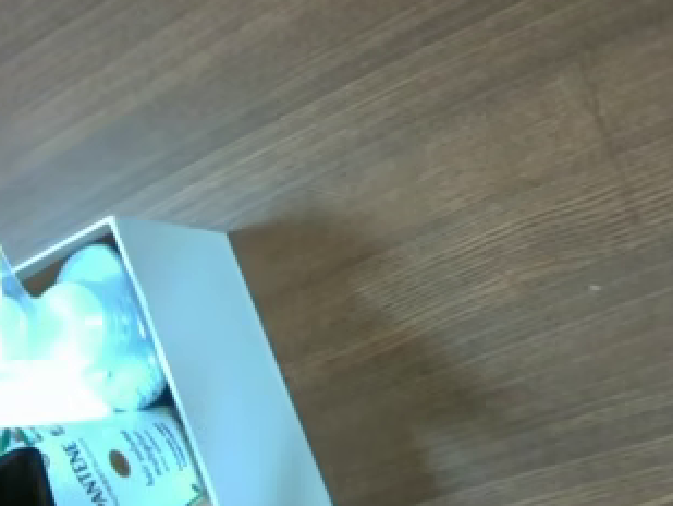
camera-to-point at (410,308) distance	39.0 centimeters
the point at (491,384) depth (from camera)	37.1 centimeters
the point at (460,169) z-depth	38.4 centimeters
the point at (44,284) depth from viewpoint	38.2 centimeters
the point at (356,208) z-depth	40.6 centimeters
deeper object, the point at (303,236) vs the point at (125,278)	the point at (303,236)
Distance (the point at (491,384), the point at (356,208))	12.4 centimeters
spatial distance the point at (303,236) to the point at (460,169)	10.0 centimeters
